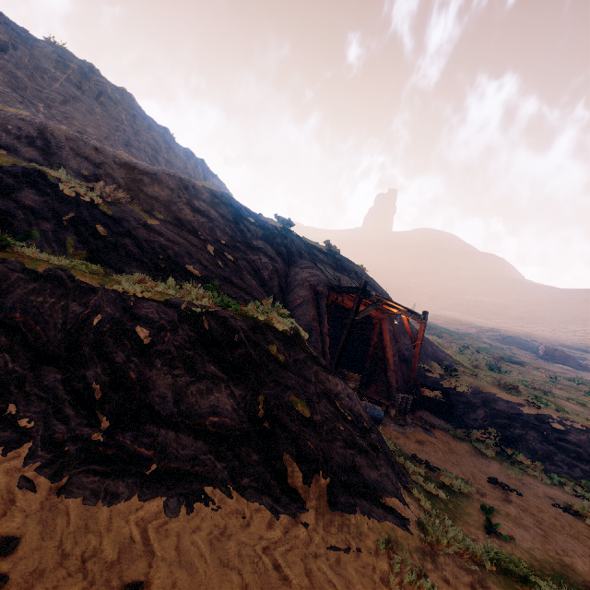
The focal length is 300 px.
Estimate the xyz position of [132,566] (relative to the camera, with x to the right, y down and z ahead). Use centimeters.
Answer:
(-151, 253, 275)

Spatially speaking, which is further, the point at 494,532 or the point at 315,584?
the point at 494,532

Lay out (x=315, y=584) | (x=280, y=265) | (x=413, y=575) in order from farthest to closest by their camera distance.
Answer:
(x=280, y=265)
(x=413, y=575)
(x=315, y=584)

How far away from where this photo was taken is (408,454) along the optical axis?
8500mm

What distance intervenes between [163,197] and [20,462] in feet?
36.3

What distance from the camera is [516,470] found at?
10.1 m

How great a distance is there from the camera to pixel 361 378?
16.2m

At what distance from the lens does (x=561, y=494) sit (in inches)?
359

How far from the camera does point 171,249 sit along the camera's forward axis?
9.38 meters

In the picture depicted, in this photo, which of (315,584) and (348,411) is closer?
(315,584)

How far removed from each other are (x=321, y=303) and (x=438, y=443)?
6.86 meters

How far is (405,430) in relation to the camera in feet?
35.2

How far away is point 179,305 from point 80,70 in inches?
1411

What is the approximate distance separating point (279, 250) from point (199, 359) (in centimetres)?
932

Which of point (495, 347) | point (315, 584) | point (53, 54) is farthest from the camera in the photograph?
point (495, 347)

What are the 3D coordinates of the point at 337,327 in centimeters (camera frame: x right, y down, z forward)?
(271, 207, 1866)

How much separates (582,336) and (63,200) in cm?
10235

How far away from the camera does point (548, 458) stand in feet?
37.0

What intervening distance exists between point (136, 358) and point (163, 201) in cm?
919

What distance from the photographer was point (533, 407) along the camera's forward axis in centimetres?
1349

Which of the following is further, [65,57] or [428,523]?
[65,57]

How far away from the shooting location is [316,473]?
4.45 metres

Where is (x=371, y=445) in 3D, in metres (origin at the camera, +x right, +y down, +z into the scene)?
(1.43, 2.83, 5.54)
